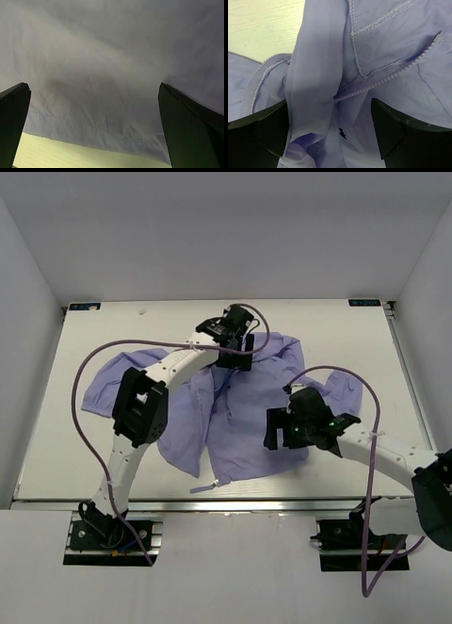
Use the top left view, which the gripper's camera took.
Q1. How much farther from the camera is the hem at column 104, row 136 than pixel column 104, row 55? I need it in centimetres. No need to be exact.
A1. 3

Q2. Please tell me whether pixel column 149, row 31 or pixel column 21, row 52 is farther from the camera.
A2. pixel column 21, row 52

Q3. What is the distance between pixel column 79, row 113 and the hem at column 104, row 136, measured point to point? I need it in centimetres. No need to be exact.
A3. 3

